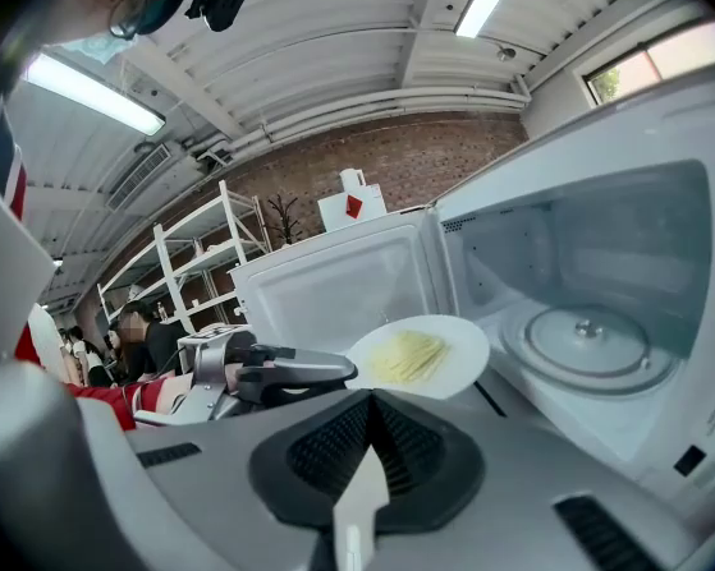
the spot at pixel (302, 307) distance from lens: 28.4 cm
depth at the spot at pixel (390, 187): 187.0 cm
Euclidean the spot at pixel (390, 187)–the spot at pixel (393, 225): 190.4 cm
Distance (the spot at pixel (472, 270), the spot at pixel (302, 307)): 25.9 cm
